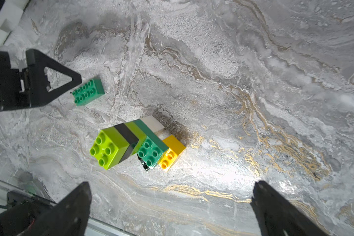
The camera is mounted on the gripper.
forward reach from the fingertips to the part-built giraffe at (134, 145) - 4 inches.
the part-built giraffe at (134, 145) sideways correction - 2 inches to the left.
